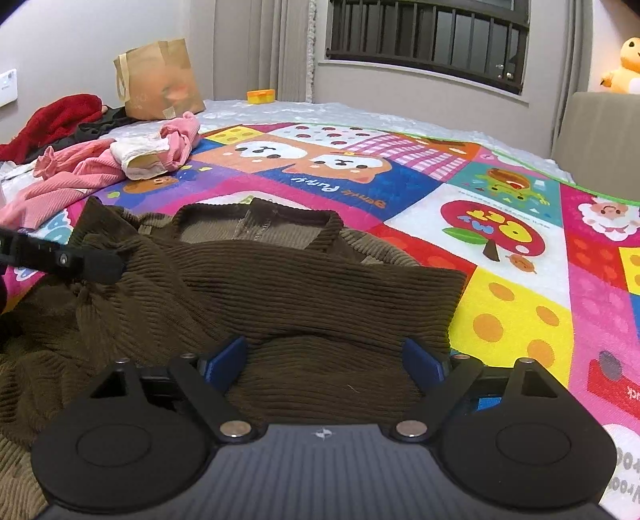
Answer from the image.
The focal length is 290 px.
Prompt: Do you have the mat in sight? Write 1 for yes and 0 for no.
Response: 1

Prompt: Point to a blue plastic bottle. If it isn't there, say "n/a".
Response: n/a

